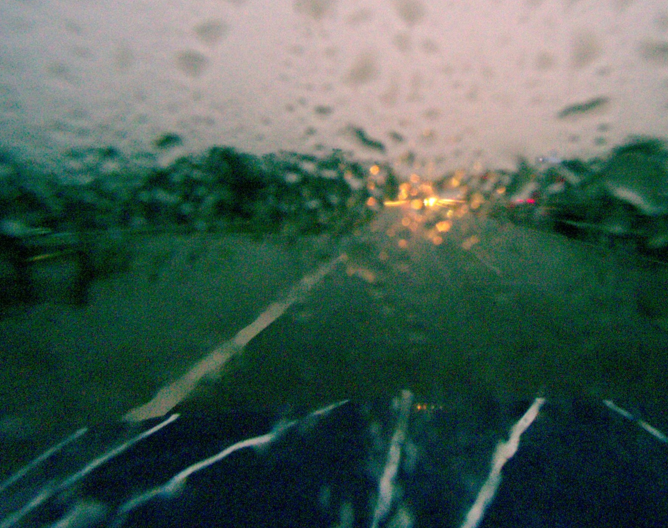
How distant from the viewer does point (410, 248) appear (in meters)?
13.2

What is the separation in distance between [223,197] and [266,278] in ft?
255

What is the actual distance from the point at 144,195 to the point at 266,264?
82.8 metres

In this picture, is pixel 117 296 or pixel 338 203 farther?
pixel 338 203

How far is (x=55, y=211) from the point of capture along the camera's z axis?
3501 inches

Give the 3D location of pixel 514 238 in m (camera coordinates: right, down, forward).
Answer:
(6.98, -0.91, 14.05)

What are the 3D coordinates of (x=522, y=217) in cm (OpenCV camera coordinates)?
(1259, -294, 2391)

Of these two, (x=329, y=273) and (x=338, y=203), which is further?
(x=338, y=203)

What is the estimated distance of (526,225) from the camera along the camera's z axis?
18916 millimetres

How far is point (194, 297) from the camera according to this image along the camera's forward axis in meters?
8.49

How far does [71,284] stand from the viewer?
11.4m

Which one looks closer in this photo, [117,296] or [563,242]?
[117,296]

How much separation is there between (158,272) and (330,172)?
2600 inches

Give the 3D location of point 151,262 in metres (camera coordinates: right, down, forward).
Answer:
(-6.44, -0.20, 16.11)

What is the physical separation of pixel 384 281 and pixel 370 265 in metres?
2.10

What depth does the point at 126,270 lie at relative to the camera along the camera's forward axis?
13740 millimetres

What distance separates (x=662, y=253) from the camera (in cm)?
830

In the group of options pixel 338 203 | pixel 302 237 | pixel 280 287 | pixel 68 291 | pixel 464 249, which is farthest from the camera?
pixel 338 203

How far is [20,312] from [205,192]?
76.5 meters

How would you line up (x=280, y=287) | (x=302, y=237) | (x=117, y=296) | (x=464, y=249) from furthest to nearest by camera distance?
1. (x=302, y=237)
2. (x=464, y=249)
3. (x=117, y=296)
4. (x=280, y=287)

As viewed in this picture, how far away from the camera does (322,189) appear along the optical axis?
254 ft

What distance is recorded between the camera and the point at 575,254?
989cm

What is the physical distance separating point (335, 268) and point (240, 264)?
149 inches
